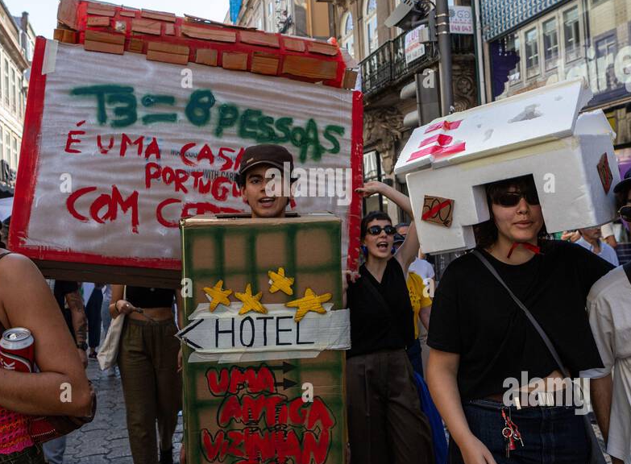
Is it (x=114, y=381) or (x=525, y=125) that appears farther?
(x=114, y=381)

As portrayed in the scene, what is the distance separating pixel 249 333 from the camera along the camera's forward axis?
275 cm

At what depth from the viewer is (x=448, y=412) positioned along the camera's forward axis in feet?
8.11

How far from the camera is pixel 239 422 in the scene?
277 centimetres

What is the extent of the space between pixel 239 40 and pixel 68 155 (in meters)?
0.79

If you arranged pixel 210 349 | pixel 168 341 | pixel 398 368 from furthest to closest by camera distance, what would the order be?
1. pixel 168 341
2. pixel 398 368
3. pixel 210 349

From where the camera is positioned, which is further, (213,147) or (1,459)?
(213,147)

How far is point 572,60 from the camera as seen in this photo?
1272cm

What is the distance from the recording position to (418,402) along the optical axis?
144 inches

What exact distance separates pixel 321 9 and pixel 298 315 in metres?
33.4

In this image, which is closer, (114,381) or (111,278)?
(111,278)

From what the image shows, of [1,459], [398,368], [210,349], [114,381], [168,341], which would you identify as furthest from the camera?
[114,381]

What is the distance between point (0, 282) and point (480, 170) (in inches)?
61.2

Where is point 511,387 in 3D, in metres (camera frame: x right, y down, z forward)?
(0.63, 0.50, 2.48)

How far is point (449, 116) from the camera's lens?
2946 mm

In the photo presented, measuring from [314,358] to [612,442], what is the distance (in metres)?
1.05

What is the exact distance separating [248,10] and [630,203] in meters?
41.1

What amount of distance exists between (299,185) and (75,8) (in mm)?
1098

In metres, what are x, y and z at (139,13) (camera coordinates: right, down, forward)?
(-0.68, -0.85, 2.94)

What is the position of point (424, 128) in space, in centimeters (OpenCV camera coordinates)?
(44, -42, 312)

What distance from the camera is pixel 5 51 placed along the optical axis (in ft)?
139

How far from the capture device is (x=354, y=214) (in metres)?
3.16

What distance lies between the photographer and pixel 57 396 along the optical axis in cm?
215
